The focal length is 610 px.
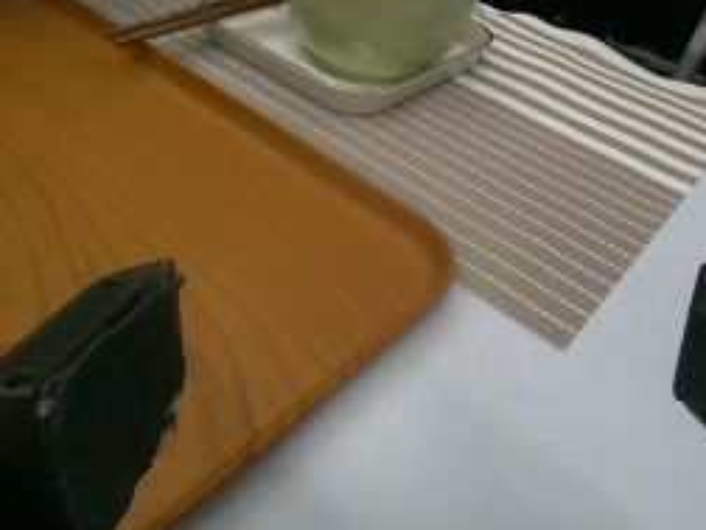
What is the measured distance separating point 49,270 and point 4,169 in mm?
70

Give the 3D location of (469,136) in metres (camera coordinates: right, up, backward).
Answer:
(0.064, 0.071, -0.335)

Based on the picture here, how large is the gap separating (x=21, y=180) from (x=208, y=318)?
0.113 m

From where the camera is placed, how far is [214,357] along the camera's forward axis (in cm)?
20.7

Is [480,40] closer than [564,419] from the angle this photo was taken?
No

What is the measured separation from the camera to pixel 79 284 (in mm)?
224

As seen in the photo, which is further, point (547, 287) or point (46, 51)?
point (46, 51)

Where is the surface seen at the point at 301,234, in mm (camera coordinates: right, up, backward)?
(-22, 13, -257)

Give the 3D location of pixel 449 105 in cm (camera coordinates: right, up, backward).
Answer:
(5.7, 9.4, -35.7)

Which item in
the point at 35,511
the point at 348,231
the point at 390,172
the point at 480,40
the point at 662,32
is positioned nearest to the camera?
the point at 35,511

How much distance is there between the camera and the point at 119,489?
0.242 feet

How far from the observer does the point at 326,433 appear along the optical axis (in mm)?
195

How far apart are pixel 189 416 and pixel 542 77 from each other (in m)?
0.323

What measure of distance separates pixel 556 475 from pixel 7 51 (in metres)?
0.346

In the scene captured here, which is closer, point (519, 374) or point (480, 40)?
point (519, 374)

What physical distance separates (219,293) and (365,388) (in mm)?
66

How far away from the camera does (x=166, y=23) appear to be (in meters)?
0.345

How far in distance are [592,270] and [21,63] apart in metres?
0.313

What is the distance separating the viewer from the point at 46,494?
0.064m

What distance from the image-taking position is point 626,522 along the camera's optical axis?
0.184 m

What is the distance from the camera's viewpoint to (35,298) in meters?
0.217

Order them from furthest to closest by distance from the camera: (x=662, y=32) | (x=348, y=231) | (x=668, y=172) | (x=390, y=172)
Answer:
(x=662, y=32), (x=668, y=172), (x=390, y=172), (x=348, y=231)

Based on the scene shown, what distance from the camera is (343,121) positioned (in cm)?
33.0
